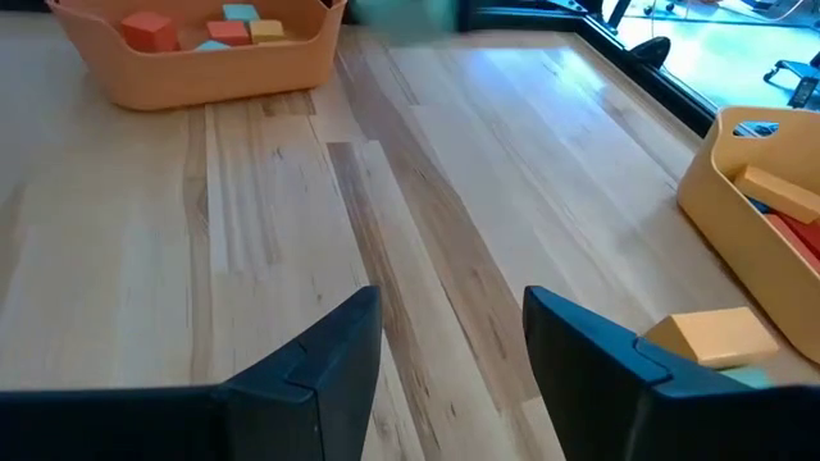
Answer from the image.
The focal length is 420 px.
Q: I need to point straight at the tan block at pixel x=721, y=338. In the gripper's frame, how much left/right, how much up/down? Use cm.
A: In the gripper frame, pointing the fingers straight at the tan block at pixel x=721, y=338 calls for a shift of 16.3 centimetres right and 8.4 centimetres down.
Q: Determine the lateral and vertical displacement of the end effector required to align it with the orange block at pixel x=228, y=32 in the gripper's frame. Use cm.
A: Aligning the claw with the orange block at pixel x=228, y=32 in the gripper's own frame takes 17.8 centimetres left and 9.3 centimetres up.
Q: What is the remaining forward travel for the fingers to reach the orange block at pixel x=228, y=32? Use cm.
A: Around 30.7 centimetres to go.
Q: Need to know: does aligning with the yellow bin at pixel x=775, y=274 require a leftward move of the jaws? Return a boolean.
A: false
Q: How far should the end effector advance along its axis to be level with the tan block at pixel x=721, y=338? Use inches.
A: Approx. 4.1 inches.
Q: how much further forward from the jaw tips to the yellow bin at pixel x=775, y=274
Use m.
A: Something like 0.157 metres.
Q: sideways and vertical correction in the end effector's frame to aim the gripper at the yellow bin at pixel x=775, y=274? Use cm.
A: To line the gripper up with the yellow bin at pixel x=775, y=274 in its own frame, it should move 23.1 centimetres right and 6.9 centimetres down.
